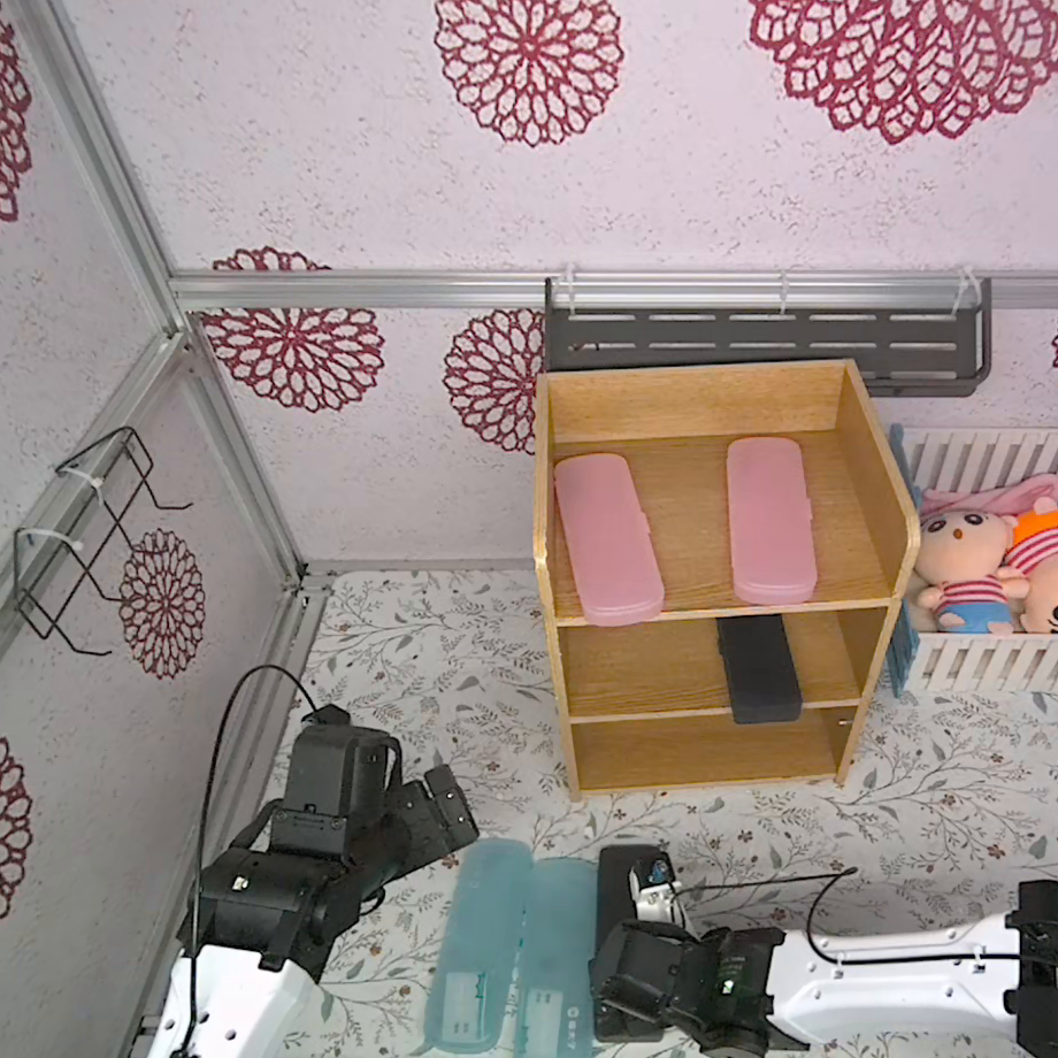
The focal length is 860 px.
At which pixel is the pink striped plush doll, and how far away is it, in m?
(963, 533), 1.049 m
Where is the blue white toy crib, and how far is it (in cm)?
(1037, 564), 106.5 cm
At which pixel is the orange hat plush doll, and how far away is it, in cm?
(1057, 581), 104.4 cm
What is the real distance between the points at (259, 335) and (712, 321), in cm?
53.1
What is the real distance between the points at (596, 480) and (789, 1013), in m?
0.521
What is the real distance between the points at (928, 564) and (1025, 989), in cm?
68.4
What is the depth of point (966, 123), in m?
0.843
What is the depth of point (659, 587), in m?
0.756
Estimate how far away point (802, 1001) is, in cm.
55.9
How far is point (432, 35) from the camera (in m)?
0.781
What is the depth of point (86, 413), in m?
0.847
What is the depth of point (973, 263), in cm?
93.6
